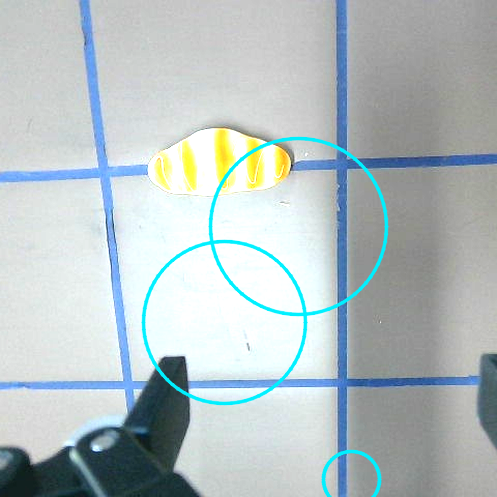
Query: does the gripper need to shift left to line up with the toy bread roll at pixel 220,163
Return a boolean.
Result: True
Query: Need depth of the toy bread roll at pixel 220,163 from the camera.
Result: Its depth is about 451 millimeters.
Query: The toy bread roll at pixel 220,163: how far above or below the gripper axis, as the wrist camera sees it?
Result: Go 55 millimeters up.
